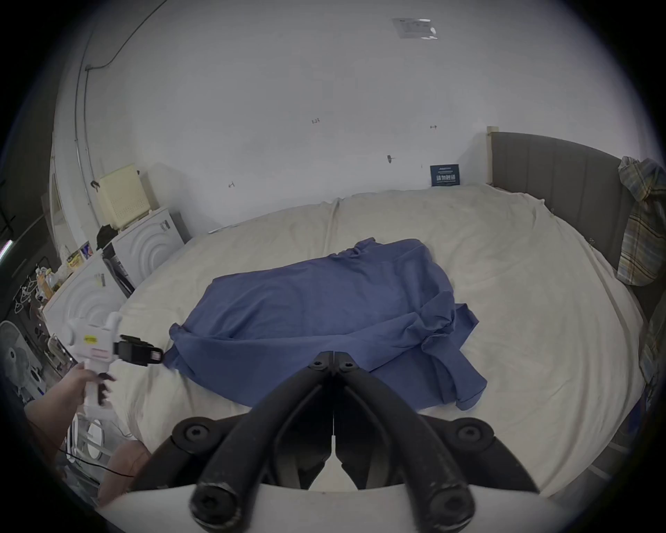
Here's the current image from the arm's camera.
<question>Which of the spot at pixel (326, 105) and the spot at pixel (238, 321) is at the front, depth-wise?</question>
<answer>the spot at pixel (238, 321)</answer>
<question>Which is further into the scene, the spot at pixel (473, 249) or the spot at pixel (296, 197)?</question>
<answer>the spot at pixel (296, 197)</answer>
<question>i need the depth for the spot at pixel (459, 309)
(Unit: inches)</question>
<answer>around 10.0 inches</answer>
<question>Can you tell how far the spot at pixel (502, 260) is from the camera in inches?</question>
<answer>around 13.1 inches</answer>
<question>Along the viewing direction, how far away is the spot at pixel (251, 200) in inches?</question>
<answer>around 45.8 inches</answer>
